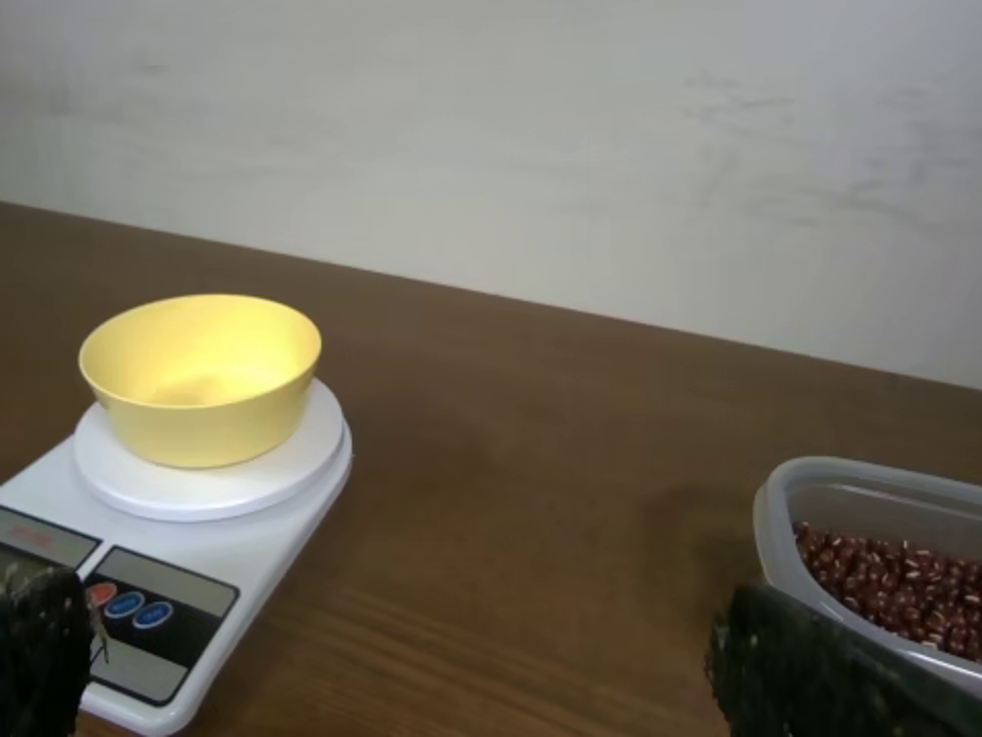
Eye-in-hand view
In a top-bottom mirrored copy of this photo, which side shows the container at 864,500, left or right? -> right
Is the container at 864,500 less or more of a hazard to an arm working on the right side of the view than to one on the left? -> more
